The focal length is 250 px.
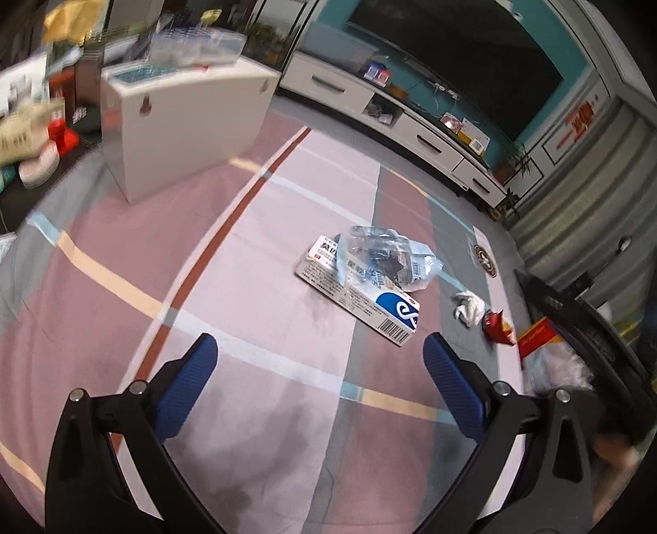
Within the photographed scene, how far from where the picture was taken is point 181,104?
161mm

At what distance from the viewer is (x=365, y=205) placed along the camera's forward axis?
34.9cm

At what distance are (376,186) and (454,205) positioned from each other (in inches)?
64.51

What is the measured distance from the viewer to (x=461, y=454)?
0.193 m

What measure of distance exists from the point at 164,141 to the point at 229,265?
0.436 feet

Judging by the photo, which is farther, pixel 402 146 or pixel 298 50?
pixel 402 146

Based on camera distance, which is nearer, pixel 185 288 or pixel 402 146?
pixel 185 288

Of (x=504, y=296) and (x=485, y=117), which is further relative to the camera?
(x=485, y=117)

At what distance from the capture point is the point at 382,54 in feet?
4.060

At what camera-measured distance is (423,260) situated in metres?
0.260

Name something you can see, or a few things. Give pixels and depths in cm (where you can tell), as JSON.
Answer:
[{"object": "red wrapper", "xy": [498, 327], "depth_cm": 30.1}, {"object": "crumpled clear plastic bag", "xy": [384, 259]}, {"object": "white paper wad", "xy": [467, 308], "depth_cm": 30.5}, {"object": "white box", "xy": [185, 123], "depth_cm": 18.2}]

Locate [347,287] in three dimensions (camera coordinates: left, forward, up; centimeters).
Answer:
(-2.5, 22.6, -2.0)

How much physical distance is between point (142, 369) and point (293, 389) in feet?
0.378

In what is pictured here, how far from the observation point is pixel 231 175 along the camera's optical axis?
27.0 cm

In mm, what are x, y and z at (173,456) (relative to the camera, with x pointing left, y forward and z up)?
(98, 111, -128)

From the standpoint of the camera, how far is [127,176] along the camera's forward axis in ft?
0.548

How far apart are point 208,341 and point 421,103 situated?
213.4cm

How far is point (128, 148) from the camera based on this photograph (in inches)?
5.80
